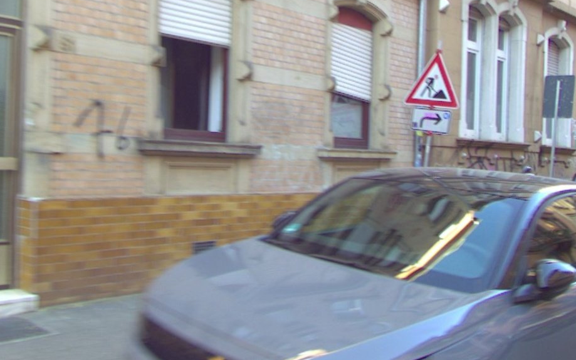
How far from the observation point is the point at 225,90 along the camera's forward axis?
705 cm

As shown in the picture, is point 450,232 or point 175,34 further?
point 175,34

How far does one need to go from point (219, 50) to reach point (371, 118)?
279cm

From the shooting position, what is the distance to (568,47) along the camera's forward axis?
14.6 m

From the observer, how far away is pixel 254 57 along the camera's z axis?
7096mm

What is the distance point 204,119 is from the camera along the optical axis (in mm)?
7393

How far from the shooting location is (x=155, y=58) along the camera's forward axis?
23.6 ft

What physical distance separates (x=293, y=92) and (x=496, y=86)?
5.23 meters

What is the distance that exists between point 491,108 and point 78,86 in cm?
810

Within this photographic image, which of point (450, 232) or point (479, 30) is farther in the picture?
point (479, 30)

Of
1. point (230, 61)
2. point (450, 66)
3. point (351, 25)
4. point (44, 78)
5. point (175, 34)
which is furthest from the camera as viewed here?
point (450, 66)

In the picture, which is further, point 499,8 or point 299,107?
point 499,8

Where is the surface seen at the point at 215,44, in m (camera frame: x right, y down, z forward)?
(-0.86, -1.55, 7.33)

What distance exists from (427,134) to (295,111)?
2.86m

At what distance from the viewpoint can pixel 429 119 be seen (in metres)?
11.3

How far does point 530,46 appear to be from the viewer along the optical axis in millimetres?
12393

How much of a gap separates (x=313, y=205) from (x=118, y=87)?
2693mm

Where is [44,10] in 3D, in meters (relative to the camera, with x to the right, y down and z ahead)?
(-2.09, -1.41, 5.07)

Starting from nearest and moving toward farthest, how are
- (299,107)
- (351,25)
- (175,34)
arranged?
(175,34) < (299,107) < (351,25)

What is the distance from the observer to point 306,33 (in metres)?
7.79

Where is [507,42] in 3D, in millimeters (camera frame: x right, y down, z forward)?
(4008, -2466, 12301)

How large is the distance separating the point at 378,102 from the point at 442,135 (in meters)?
1.24

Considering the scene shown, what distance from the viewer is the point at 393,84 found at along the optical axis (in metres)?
9.26
